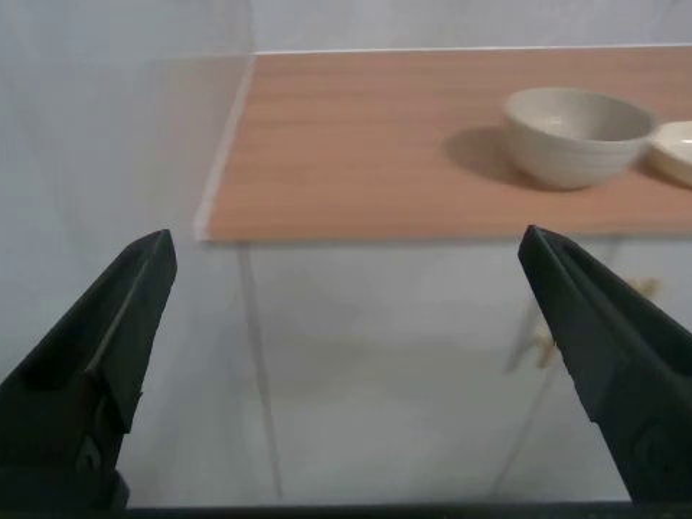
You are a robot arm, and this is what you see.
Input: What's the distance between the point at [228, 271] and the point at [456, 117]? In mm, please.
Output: I'd say 399 millimeters.
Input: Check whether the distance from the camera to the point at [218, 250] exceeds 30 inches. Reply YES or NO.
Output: NO
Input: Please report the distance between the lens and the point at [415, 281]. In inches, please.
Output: It's roughly 20.0 inches from the lens.
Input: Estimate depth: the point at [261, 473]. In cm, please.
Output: That's 78.8 centimeters.
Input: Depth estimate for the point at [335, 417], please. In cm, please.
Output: Maybe 67.7 centimeters.
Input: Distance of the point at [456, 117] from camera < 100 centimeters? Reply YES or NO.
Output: YES
